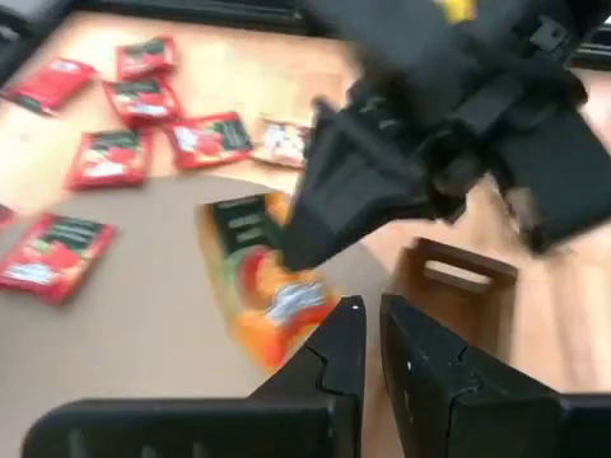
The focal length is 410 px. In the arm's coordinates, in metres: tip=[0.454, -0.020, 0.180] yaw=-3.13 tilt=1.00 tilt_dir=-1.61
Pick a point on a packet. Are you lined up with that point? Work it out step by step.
Packet: pixel (47, 262)
Where the gripper would land if lowered straight down: (326, 440)
Gap right in the image ≈ -0.211 m
Gap up in the image ≈ 0.115 m
Image right, in the arm's axes = (cos(yaw), sin(yaw)) = (cos(-3.13), sin(-3.13)) = (-1.000, -0.012)
Image up, in the arm's axes = (-sin(yaw), cos(yaw)) = (0.012, -1.000)
Move = gap right · image right + gap up · image up = -0.211 · (-1.000, -0.012) + 0.115 · (0.012, -1.000) = (0.212, -0.112) m
New position = tip + move = (0.454, -0.020) + (0.212, -0.112) = (0.666, -0.132) m
Length of the move = √(0.212² + (-0.112)²) = 0.240 m
Lined up (within 0.02 m)? 0.240 ≥ 0.02, so no
